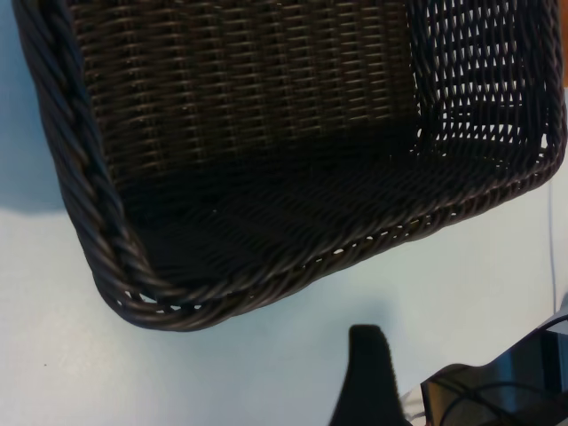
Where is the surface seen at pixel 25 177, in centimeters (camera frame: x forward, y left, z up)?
(20.6, 11.7, 1.1)

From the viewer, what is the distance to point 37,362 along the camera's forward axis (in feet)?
0.70

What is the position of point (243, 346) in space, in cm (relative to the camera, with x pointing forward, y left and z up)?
(27.7, 2.7, -8.7)

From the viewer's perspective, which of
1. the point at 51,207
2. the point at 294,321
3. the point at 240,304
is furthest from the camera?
the point at 294,321

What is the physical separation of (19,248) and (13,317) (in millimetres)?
31

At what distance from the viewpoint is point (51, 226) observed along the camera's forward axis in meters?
0.21

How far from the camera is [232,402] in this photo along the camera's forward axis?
27.8 cm

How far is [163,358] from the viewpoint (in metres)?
0.25

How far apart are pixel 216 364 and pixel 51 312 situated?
9.6cm

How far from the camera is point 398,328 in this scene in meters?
0.36

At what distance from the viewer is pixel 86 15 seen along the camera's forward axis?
191 mm

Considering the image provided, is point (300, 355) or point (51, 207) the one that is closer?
point (51, 207)

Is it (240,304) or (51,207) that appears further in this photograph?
(51,207)

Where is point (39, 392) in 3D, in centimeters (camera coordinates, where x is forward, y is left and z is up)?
(21.8, 11.8, -9.0)

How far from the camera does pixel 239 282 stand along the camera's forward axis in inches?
5.94

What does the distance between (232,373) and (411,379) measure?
0.17m

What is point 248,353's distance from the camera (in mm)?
280

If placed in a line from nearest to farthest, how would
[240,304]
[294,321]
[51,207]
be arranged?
[240,304] → [51,207] → [294,321]

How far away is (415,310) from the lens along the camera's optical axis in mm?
366

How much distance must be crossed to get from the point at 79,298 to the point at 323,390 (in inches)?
7.00

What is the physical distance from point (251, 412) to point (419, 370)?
16.1 cm

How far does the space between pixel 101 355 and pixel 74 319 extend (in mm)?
24
